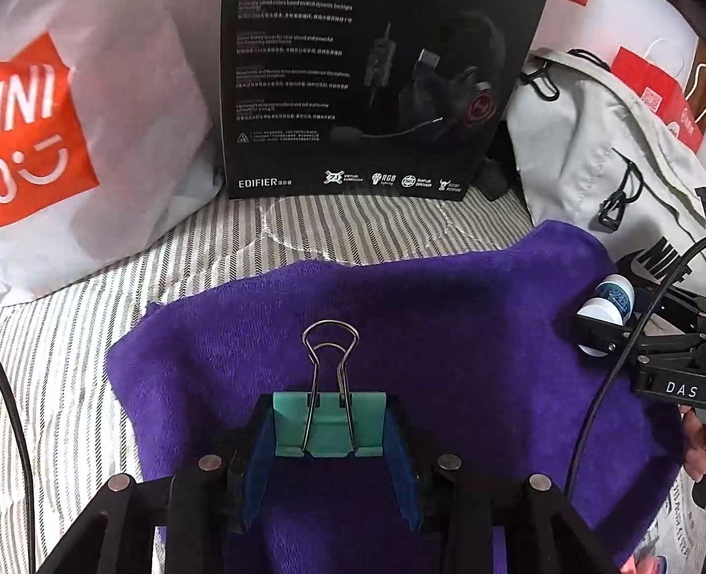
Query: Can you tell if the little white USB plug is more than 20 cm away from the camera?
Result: I can't answer that: there isn't a little white USB plug in the photo.
Query: I need to know which of the purple towel at x=435, y=326 and pixel x=188, y=422 is farther from the camera.
Result: the purple towel at x=435, y=326
Query: Give me the range from the camera to the teal binder clip.
Result: 10.4 cm
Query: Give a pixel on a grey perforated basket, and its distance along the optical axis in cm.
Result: This photo doesn't show any grey perforated basket.
Query: Of the two, pixel x=261, y=524 and pixel x=503, y=402, which one is farther back?
Result: pixel x=503, y=402
Query: If I drew a straight line from pixel x=359, y=428 to pixel x=69, y=333, how long would it be?
Result: 18.1 cm
